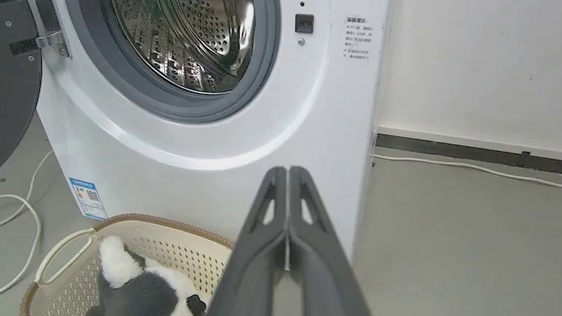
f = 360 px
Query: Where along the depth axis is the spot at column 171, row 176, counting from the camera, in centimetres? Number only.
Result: 63.7
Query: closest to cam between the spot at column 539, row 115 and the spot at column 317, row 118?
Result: spot at column 317, row 118
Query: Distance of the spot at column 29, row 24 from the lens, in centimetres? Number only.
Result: 54.5
